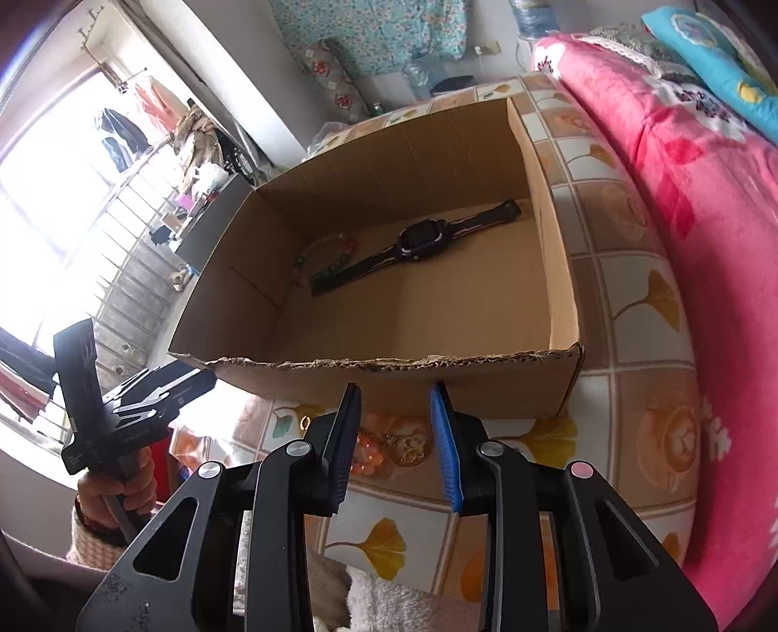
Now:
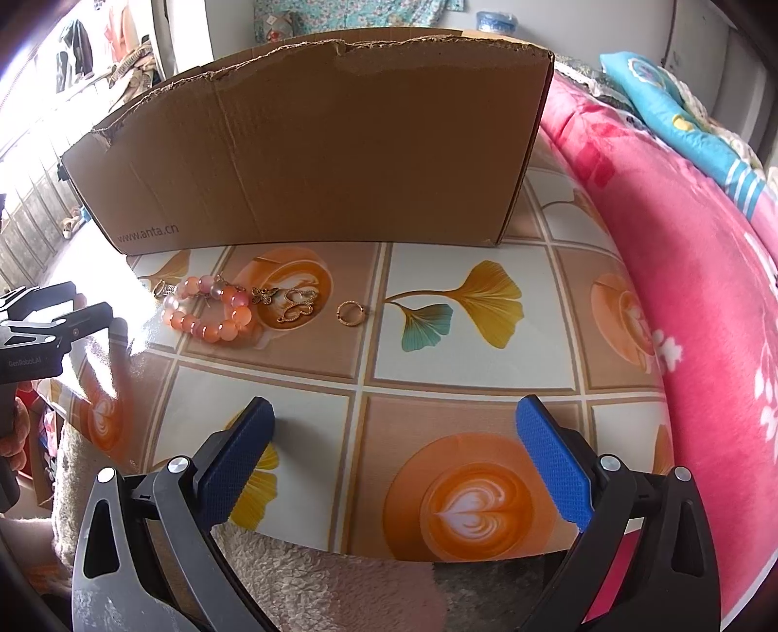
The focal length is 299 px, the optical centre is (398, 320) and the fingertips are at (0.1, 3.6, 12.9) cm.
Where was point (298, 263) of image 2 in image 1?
[409, 413]
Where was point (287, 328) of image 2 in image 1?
[408, 467]
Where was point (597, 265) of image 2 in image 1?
[656, 384]
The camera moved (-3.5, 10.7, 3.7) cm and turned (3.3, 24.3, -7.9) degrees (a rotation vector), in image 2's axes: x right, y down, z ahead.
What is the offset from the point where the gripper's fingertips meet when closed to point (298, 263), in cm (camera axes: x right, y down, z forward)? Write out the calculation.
Match in image 1: (409, 413)
Lens distortion: small
With the camera's turn undone = (409, 413) rotated by (-3.3, -24.3, 7.9) degrees = (259, 433)
Shift in y = 433 - 263 = 170 px
Pixels from centre = 433 - 320 = 113 px
Depth = (focal length * move down - pixels from centre * move ahead) / shift = (299 * 10.7 - 113 * 3.7) / 170 = (3199.3 - 418.1) / 170 = 2781.2 / 170 = 16.4 cm
Right of the camera ≈ -5.8 cm
Down from the camera ≈ -3.3 cm
Offset = (right, down, depth) - fingertips = (-5.8, -3.3, 16.4) - (0.1, 3.6, 12.9) = (-5.9, -6.9, 3.5) cm
Is that point where the fingertips would close? no
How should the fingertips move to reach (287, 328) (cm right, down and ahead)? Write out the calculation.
Match in image 1: (408, 467)
Lens distortion: too large to triangulate
Depth ≈ 13.5 cm
Right of the camera ≈ -5.3 cm
Down from the camera ≈ 0.4 cm
Offset = (right, down, depth) - fingertips = (-5.3, 0.4, 13.5) - (0.1, 3.6, 12.9) = (-5.4, -3.2, 0.6) cm
Is that point where the fingertips would close? no
